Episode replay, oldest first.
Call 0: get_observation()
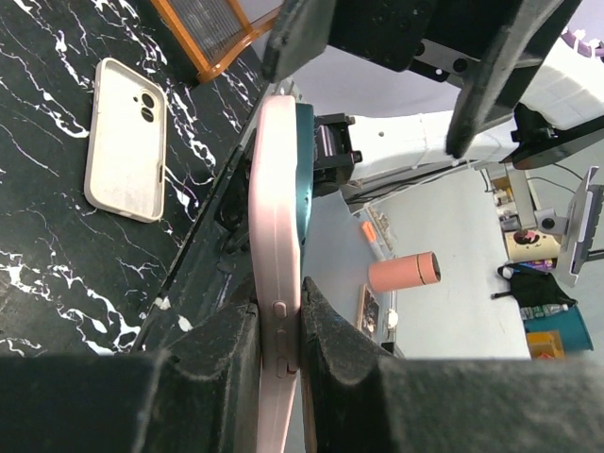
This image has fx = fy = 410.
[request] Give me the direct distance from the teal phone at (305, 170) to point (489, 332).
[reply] 253.6 centimetres
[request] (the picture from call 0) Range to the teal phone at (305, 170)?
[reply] 10.6 centimetres
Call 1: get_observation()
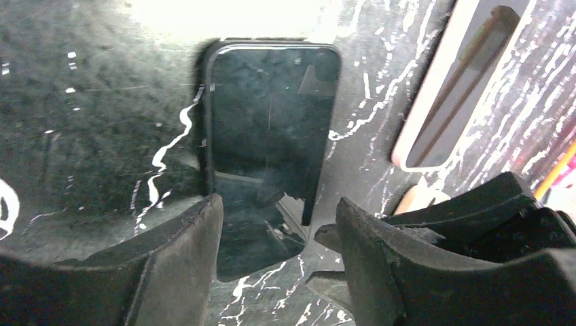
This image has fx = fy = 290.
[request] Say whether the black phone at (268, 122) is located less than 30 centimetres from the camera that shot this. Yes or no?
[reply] yes
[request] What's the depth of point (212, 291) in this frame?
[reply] 19.6 centimetres
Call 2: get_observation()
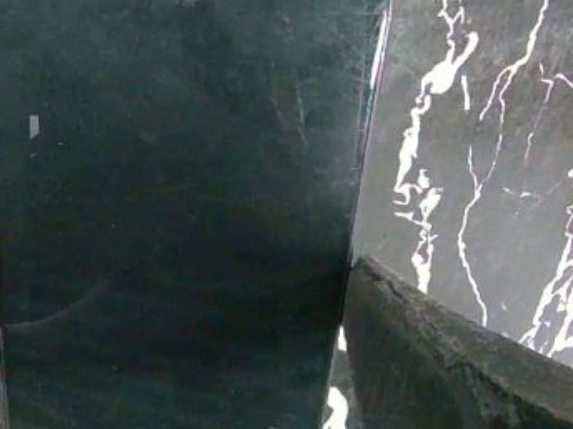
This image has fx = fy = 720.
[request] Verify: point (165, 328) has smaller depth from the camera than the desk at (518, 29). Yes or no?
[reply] yes
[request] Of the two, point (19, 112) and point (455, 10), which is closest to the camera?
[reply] point (19, 112)
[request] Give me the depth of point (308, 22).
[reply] 12.7 centimetres
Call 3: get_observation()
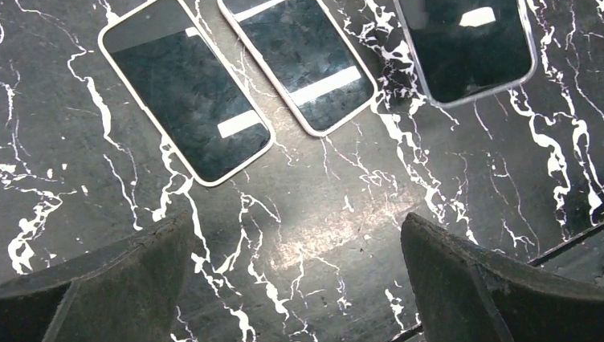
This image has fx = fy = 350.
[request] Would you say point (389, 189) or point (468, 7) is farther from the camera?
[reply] point (389, 189)
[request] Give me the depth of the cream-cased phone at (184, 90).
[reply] 28.0 centimetres
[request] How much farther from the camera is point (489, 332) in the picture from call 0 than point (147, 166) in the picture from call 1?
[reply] 219.7 centimetres
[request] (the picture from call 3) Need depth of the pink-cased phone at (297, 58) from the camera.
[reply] 29.7 centimetres
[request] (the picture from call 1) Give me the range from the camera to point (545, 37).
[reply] 27.5 centimetres
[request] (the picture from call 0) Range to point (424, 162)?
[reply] 49.6 centimetres
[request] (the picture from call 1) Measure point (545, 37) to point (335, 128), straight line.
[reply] 25.4 centimetres
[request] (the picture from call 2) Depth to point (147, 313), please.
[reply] 14.4 centimetres
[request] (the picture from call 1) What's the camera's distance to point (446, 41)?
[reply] 19.1 centimetres
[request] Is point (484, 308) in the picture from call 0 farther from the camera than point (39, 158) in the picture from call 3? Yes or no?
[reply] yes
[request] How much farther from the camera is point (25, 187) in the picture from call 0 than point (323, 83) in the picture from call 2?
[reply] 15.5 centimetres
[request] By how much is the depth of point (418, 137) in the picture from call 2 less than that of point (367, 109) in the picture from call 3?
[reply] 10.5 centimetres
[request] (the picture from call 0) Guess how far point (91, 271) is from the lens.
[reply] 31.6 centimetres
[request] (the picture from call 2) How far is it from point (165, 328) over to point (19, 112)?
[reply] 5.3 centimetres
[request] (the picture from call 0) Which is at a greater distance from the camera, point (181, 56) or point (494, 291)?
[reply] point (494, 291)
